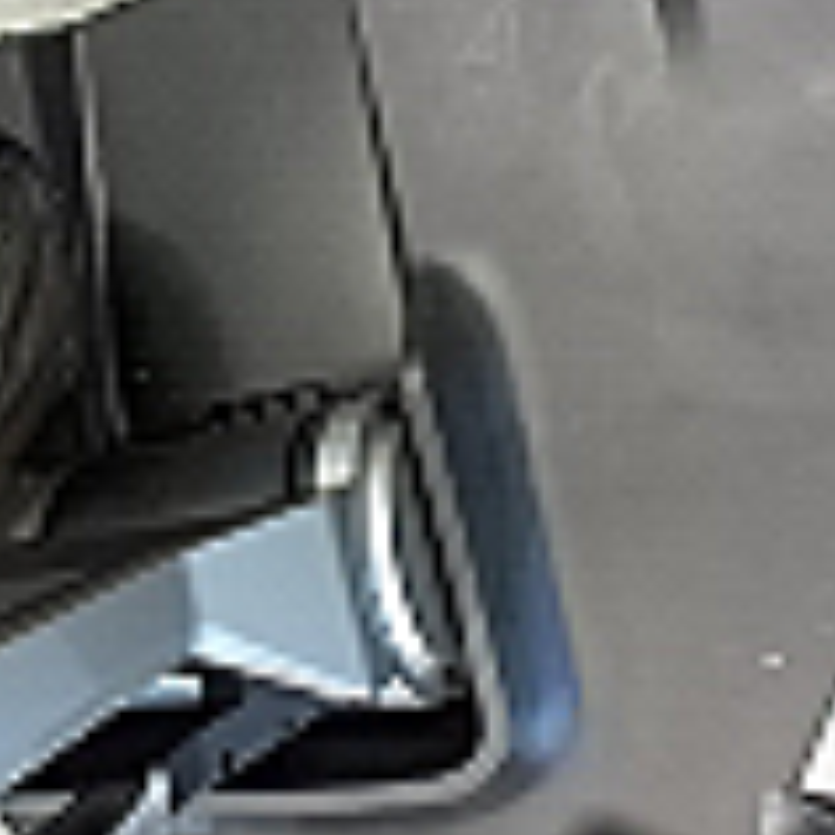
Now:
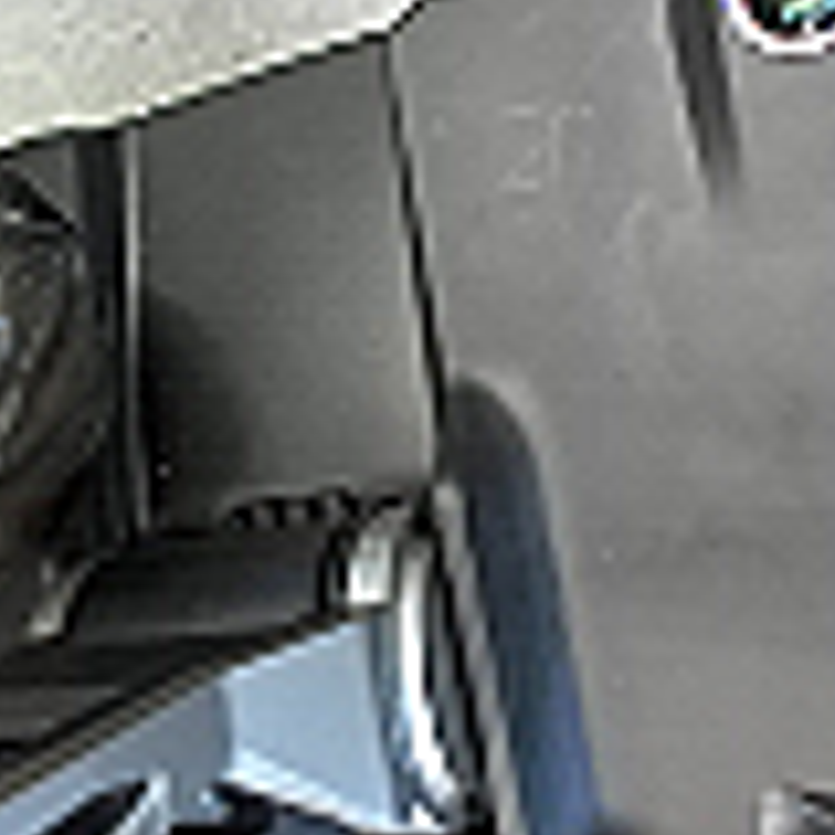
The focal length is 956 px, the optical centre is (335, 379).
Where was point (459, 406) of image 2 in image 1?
[427, 292]
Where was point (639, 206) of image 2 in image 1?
[598, 70]
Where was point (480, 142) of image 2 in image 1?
[435, 15]
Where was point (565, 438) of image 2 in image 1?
[531, 314]
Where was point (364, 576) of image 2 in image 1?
[332, 458]
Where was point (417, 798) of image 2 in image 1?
[395, 671]
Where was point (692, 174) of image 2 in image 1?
[650, 33]
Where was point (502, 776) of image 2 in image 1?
[481, 653]
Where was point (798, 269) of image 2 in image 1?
[761, 126]
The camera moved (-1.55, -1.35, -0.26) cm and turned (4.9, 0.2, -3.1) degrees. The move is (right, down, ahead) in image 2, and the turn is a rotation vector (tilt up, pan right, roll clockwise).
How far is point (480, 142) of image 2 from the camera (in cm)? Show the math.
Same point in image 1: (435, 15)
Lens distortion: small
Without the rotation = (435, 15) rotated by (-4.9, -0.2, 3.1) degrees = (446, 112)
Disparity in x = 446 − 480 = -34 px
Pixels from centre = 446 − 335 = 111 px
Depth = (focal length × move right − pixels from centre × move ahead) / disparity = (956 × (-1.55) − 111 × (-0.26)) / (-34) = (-1481.8 − (-28.86)) / (-34) = -1452.94 / (-34) = 42.7 cm
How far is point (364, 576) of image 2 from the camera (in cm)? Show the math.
Same point in image 1: (332, 458)
Lens distortion: small
Without the rotation = (332, 458) rotated by (-4.9, -0.2, 3.1) degrees = (322, 541)
Disparity in x = 322 − 364 = -42 px
Pixels from centre = 322 − 335 = -13 px
Depth = (focal length × move right − pixels from centre × move ahead) / disparity = (956 × (-1.55) − (-13) × (-0.26)) / (-42) = (-1481.8 − 3.38) / (-42) = -1485.18 / (-42) = 35.4 cm
